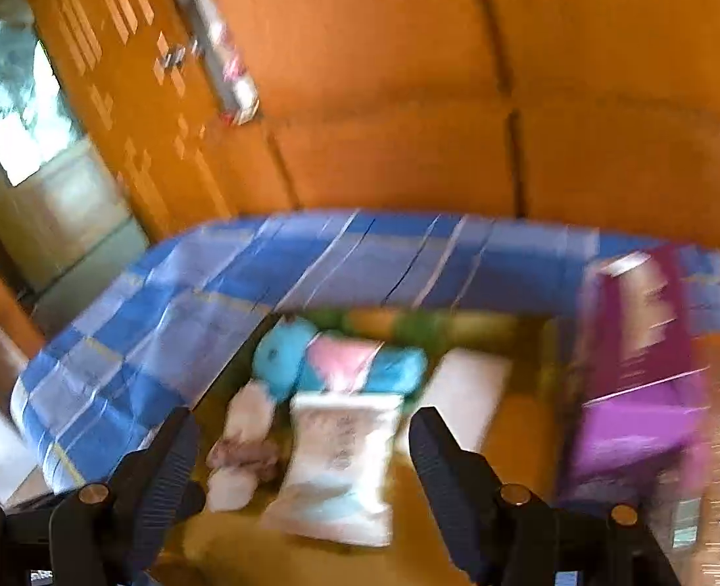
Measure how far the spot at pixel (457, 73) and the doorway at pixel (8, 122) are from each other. 3.444 m
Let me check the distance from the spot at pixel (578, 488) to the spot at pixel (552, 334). 0.117 m
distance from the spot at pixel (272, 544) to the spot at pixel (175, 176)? 1.471 m
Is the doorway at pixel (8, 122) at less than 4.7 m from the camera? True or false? True
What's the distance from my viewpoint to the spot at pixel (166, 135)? 1.274 m
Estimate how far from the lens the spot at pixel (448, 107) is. 0.457 m
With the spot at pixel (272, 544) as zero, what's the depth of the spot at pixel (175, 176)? 1.155 m
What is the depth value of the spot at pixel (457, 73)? 0.420 m
